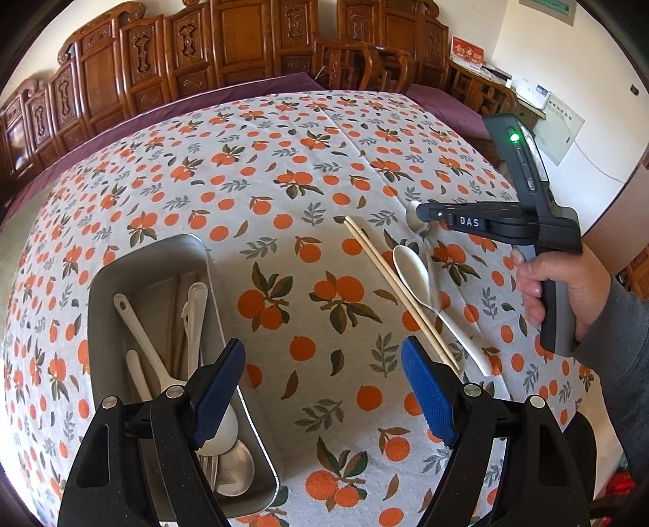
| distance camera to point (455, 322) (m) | 0.218 |
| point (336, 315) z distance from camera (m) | 0.214 |
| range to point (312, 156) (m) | 0.331 |
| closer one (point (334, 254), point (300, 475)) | point (300, 475) |
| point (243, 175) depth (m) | 0.301 |
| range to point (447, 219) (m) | 0.189 |
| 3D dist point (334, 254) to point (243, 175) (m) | 0.173 |
